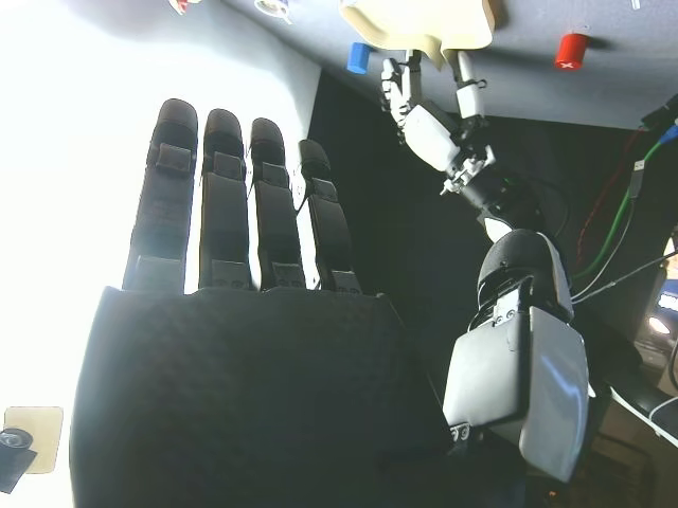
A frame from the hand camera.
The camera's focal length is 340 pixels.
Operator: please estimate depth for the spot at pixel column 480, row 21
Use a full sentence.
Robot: From where the picture was taken, the spot at pixel column 480, row 21 is about 0.389 meters away.
